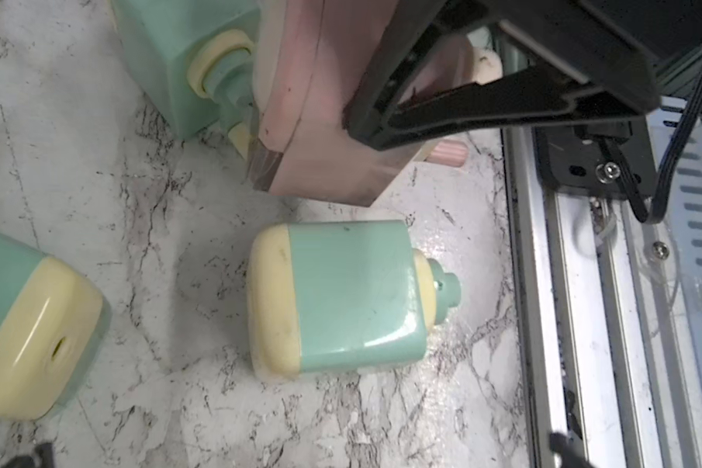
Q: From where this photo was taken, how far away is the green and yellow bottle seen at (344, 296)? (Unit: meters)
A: 0.191 meters
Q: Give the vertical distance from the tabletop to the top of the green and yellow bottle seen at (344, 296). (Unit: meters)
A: 0.077 meters
